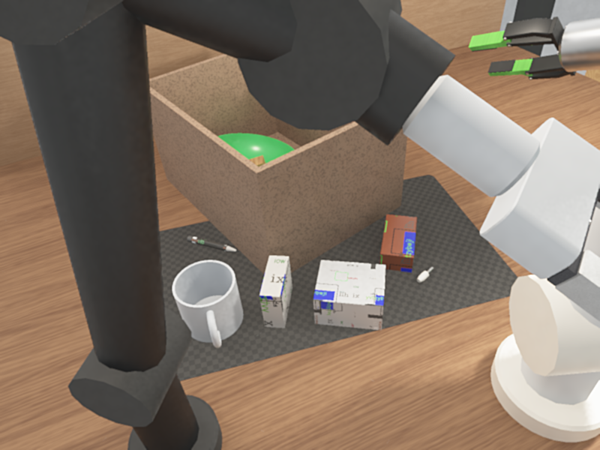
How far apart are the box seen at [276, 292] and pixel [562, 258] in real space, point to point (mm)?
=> 469
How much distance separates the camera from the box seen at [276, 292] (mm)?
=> 668
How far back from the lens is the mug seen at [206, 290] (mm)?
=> 750
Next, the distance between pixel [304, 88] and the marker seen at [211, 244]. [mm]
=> 615
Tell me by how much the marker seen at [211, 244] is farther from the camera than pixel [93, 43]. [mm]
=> 632
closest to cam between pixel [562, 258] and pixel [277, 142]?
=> pixel [562, 258]
